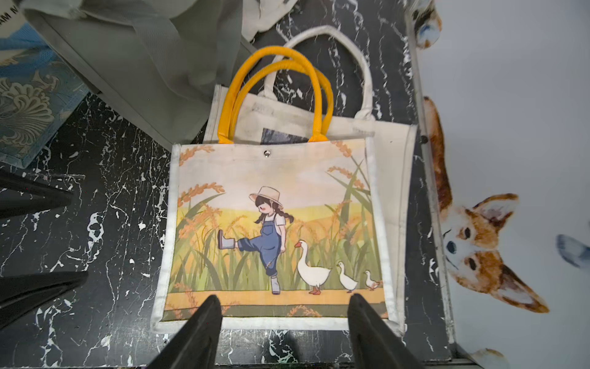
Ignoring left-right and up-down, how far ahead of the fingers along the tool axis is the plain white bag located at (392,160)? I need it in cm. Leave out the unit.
27.4

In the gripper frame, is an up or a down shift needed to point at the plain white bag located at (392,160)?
down

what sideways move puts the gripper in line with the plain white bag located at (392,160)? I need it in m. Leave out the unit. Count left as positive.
-0.179

